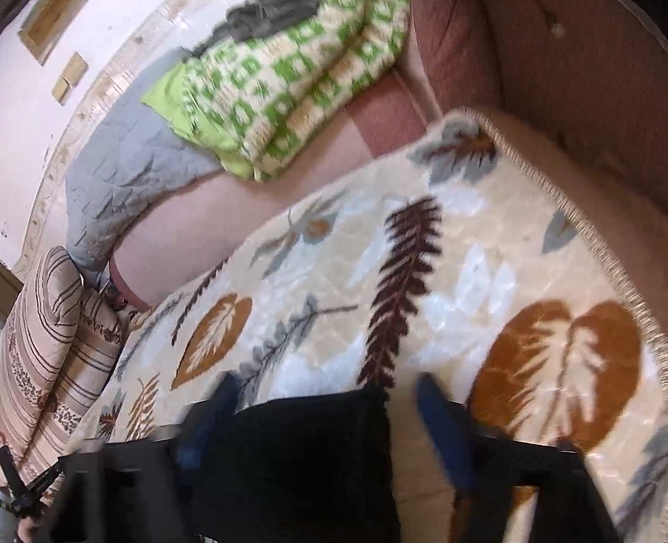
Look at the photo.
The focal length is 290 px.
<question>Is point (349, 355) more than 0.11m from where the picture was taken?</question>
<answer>Yes.</answer>
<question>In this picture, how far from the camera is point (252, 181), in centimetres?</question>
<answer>43.8cm or so.</answer>
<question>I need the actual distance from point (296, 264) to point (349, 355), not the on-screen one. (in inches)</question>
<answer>5.8in</answer>
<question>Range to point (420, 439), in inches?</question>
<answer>The camera is 5.8in from point (420, 439).</answer>
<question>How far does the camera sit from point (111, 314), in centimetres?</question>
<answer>The depth is 54.3cm.</answer>
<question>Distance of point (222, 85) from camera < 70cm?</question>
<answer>Yes.</answer>
